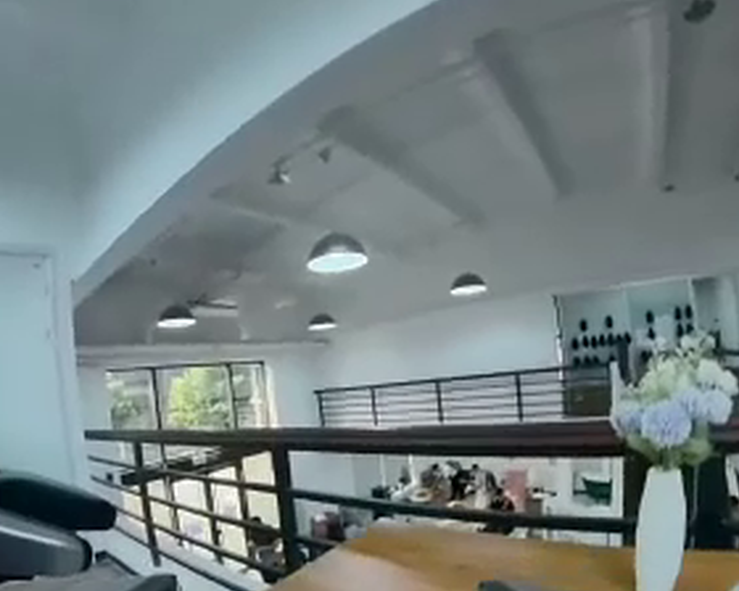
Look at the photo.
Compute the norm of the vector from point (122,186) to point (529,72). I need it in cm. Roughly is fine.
About 347 cm
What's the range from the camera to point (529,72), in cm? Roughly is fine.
About 351 cm
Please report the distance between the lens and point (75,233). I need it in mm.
About 2573 mm
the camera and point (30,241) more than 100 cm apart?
Yes
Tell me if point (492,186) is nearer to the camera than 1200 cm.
Yes
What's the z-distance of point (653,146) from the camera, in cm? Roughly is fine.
About 456 cm
